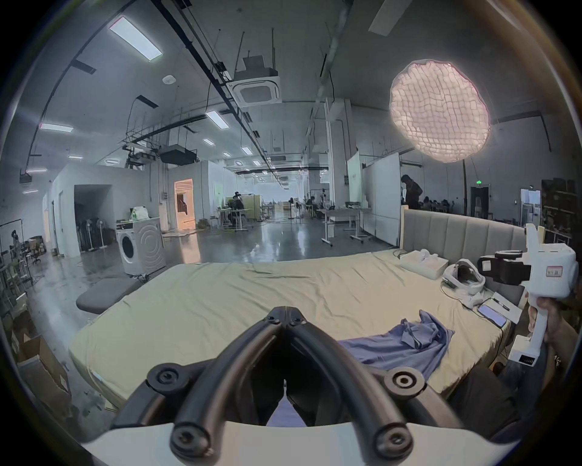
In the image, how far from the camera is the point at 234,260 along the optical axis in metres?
2.94

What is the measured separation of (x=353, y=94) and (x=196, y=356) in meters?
7.68

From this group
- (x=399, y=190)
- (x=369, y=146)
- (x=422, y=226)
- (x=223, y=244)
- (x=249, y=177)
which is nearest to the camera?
(x=422, y=226)

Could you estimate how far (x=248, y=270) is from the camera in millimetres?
1106

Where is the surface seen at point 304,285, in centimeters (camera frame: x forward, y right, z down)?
(87.0, 6.7, 27.0)

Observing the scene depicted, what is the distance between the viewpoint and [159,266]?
2237 millimetres

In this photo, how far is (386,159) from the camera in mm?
2951

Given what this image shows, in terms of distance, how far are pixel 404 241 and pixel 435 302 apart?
0.85m

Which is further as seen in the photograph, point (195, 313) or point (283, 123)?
point (283, 123)

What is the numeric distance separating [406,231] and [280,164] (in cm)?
735.7

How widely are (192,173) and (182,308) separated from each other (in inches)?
300.12

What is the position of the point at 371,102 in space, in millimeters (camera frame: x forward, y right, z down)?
(5119, 3247, -5313)

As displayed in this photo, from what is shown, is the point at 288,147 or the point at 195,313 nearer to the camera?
the point at 195,313

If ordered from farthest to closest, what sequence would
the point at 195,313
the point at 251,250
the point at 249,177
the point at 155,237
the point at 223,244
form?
the point at 249,177
the point at 223,244
the point at 251,250
the point at 155,237
the point at 195,313

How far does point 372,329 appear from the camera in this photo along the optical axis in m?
0.50

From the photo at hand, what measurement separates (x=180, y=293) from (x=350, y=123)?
7.42m

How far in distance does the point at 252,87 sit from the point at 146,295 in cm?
367.5

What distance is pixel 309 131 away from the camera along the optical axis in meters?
6.89

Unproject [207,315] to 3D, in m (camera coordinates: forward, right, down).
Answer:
(0.605, -0.344, 0.335)

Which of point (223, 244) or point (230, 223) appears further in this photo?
point (230, 223)

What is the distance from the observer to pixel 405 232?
1270 mm

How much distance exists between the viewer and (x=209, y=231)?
20.057ft

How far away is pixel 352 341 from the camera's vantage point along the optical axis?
0.46 m
